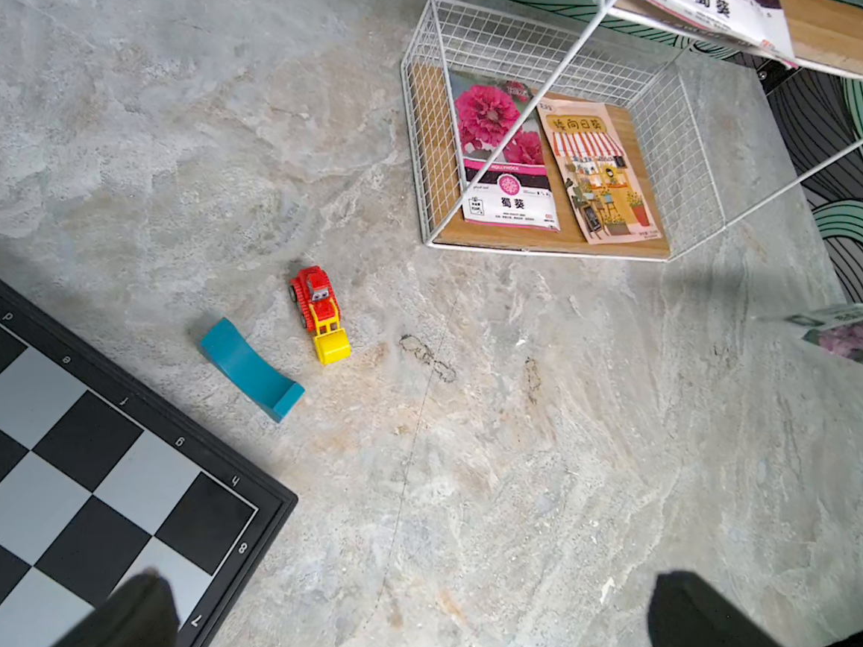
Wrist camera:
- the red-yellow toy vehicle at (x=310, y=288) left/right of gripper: left
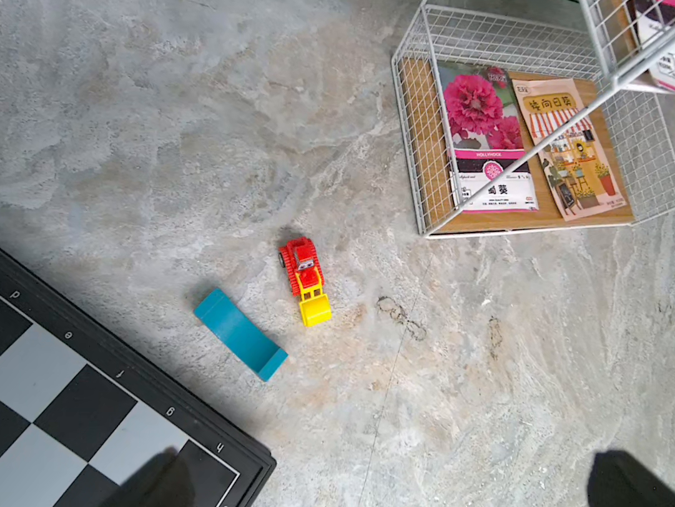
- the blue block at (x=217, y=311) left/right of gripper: left
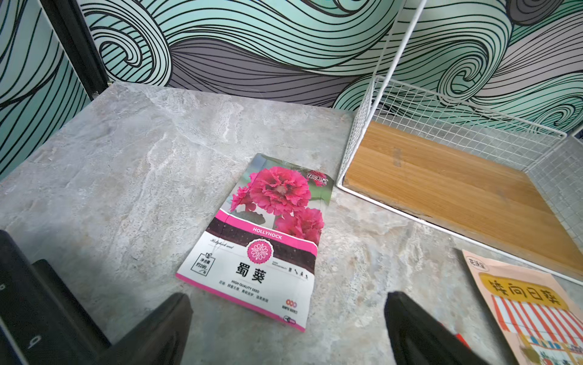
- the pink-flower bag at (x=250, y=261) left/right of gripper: left
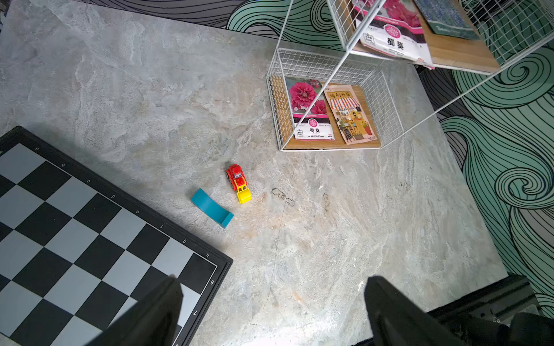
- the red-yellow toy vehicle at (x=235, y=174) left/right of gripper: left
